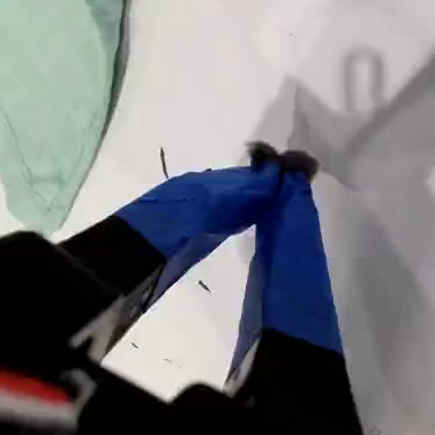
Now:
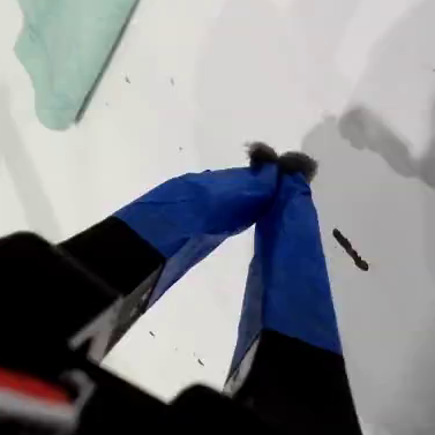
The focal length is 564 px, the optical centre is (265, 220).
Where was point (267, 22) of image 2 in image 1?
[147, 1]
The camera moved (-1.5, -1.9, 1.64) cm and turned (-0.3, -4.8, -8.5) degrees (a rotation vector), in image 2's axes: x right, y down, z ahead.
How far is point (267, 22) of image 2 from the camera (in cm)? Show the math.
In image 1: (147, 1)
Lens distortion: small
Corrected for the turn = (147, 1) rotated by (0.3, 4.8, 8.5) degrees = (229, -11)
Disparity in x = 229 − 267 = -38 px
Pixels from centre = 229 − 265 = -36 px
Depth = (focal length × move right − pixels from centre × move ahead) ÷ disparity = (564 × (-1.5) − (-36) × 1.64) ÷ (-38) = (-846 − (-59.04)) ÷ (-38) = -786.96 ÷ (-38) = 20.7 cm
